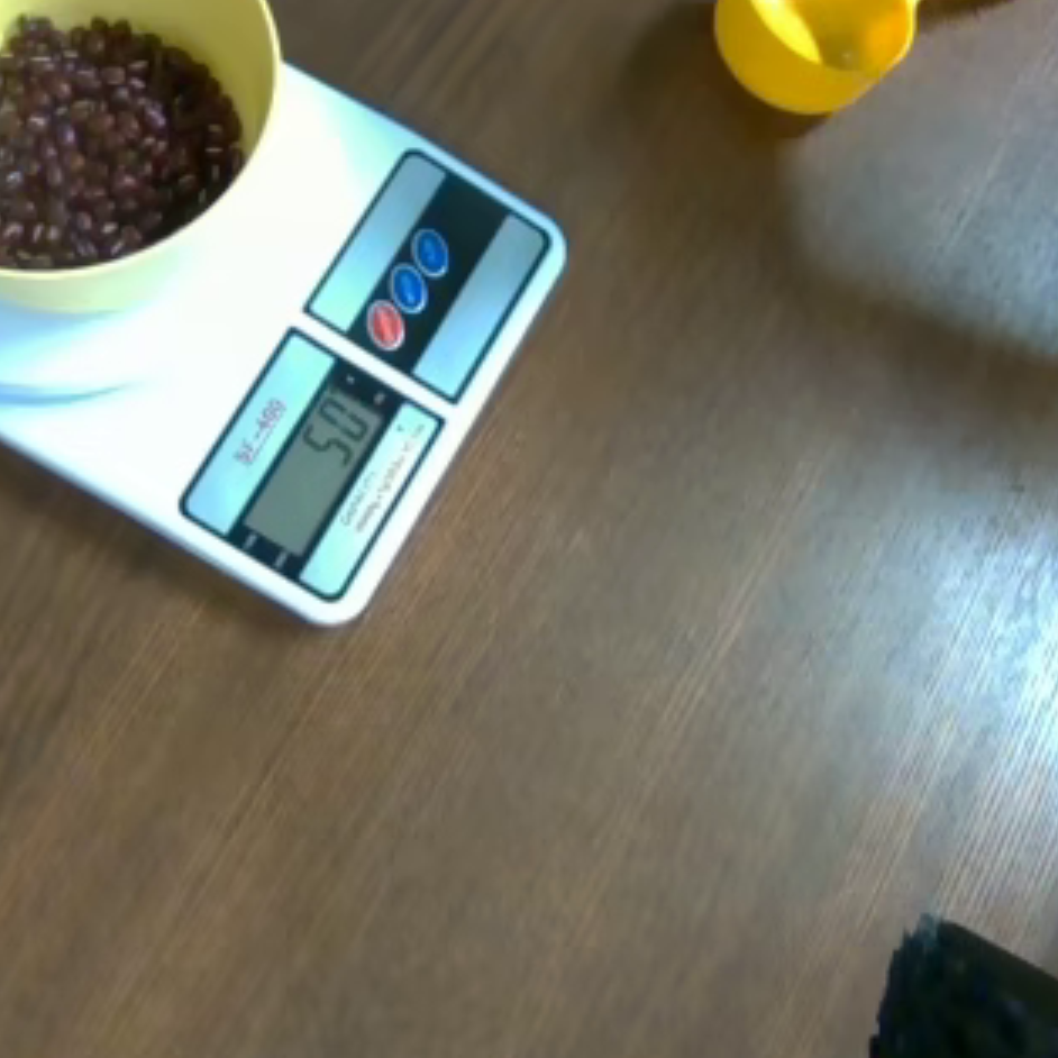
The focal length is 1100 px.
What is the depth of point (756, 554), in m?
0.353
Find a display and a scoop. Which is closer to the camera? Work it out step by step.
Display: at (321, 459), depth: about 33.1 cm
Scoop: at (817, 32), depth: about 37.5 cm
Depths: 33.1 < 37.5
Answer: display
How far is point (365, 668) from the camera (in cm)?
33.7
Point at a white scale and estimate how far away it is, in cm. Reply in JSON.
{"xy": [254, 409], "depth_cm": 32.9}
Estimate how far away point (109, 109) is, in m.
0.318
